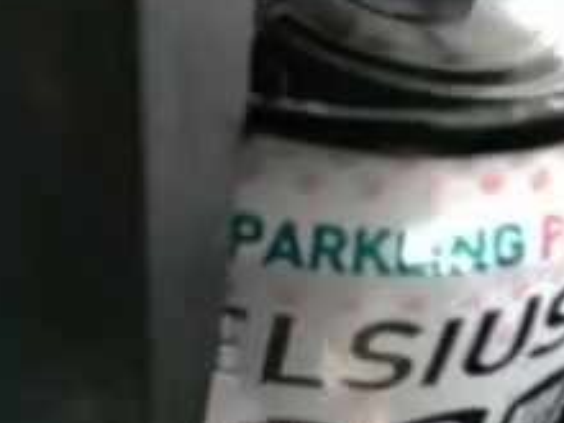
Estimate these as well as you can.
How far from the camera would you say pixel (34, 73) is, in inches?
1.5
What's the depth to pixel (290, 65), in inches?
2.4
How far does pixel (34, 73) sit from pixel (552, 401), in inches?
1.9
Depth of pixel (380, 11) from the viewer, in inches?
2.7
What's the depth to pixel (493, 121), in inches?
2.0
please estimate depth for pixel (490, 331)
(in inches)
2.3
